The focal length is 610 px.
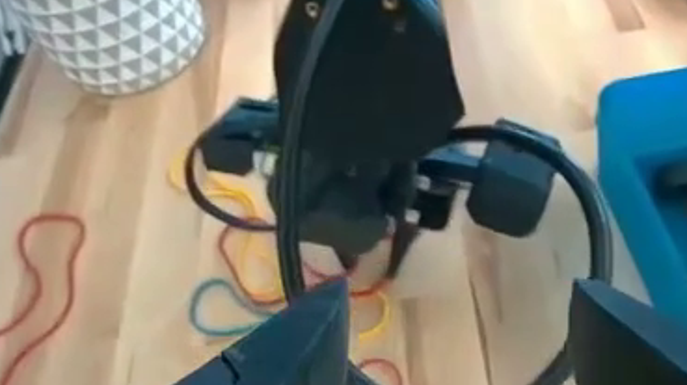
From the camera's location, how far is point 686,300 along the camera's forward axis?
0.901ft

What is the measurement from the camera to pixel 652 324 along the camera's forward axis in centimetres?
8.1

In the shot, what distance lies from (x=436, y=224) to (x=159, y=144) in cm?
25.4

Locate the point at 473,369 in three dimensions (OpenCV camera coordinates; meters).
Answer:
(0.074, 0.099, 0.333)

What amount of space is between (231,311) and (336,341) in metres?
0.307

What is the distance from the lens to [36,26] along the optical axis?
0.477 m

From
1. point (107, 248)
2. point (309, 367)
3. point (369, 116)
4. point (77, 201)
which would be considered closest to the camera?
point (309, 367)

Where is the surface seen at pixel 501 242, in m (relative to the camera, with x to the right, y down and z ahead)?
(0.101, 0.032, 0.377)

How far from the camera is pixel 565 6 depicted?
49.9cm

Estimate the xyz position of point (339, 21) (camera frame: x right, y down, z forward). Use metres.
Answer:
(-0.001, -0.054, 0.193)

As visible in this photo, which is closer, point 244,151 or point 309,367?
point 309,367

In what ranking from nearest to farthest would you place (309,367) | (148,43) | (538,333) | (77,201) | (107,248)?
(309,367) < (538,333) < (107,248) < (77,201) < (148,43)

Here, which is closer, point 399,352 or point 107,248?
point 399,352

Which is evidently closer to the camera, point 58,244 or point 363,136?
point 363,136

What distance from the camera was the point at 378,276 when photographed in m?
0.380

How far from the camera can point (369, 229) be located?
26.6 cm

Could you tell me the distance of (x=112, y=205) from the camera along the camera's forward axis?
45.8 centimetres

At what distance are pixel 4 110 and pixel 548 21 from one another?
463 millimetres

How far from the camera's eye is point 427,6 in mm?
191

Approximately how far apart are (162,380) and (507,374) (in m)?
0.201

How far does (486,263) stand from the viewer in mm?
371

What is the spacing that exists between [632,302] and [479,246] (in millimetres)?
292

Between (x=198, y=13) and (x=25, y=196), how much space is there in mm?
202
